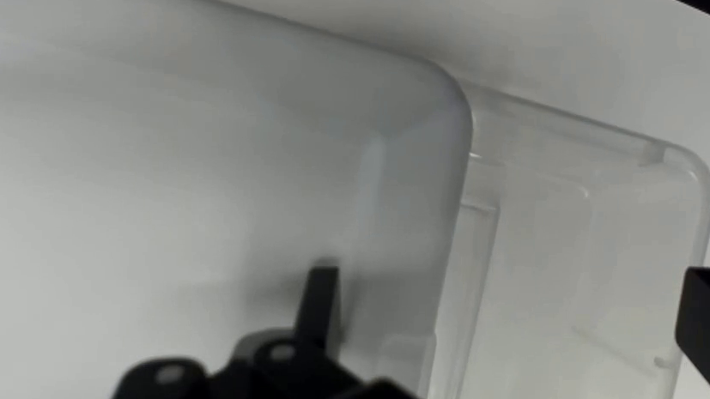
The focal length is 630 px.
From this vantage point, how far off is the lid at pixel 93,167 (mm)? 156 millimeters.
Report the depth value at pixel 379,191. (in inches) 6.4 inches.
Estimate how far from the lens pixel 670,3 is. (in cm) 31.3 centimeters.
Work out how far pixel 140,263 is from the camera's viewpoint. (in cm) 15.8 centimeters.
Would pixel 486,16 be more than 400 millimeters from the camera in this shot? No.
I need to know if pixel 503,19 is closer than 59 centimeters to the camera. Yes.
